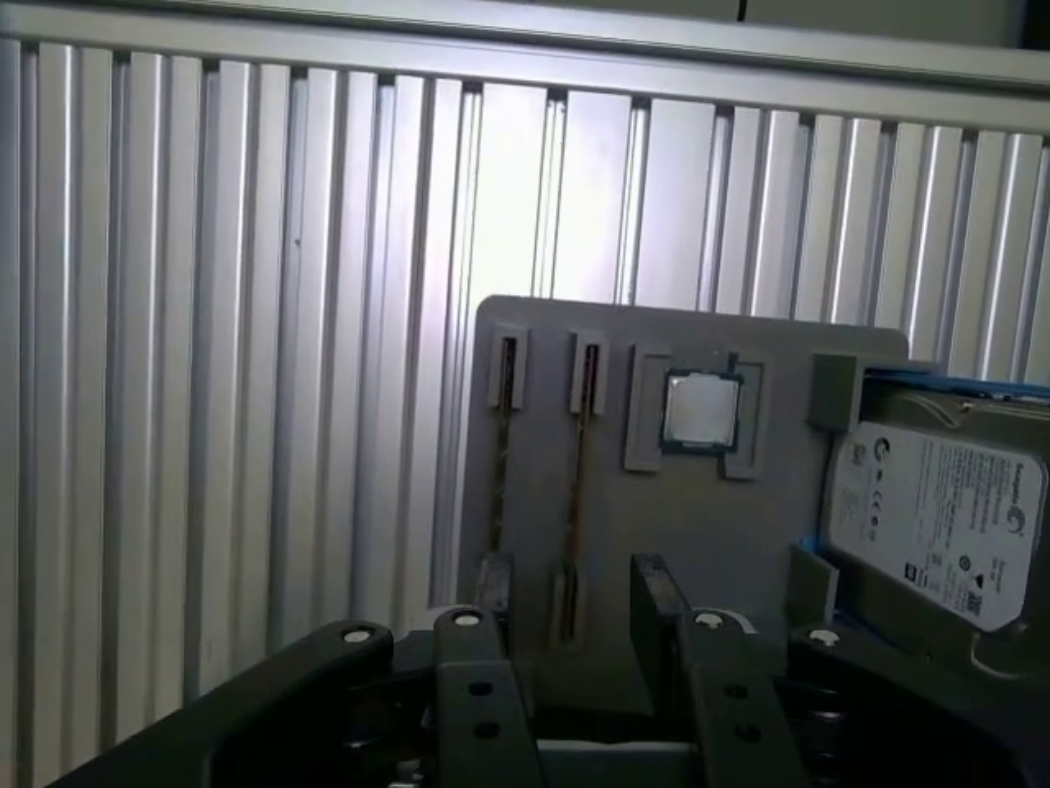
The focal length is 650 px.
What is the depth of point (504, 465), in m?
0.301
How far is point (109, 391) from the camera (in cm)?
30.3
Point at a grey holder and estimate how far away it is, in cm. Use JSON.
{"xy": [771, 493], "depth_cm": 30.8}
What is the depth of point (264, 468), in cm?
30.8
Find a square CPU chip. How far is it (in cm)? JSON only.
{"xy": [703, 411], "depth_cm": 29.2}
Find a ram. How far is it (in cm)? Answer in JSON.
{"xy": [576, 476], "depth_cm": 30.1}
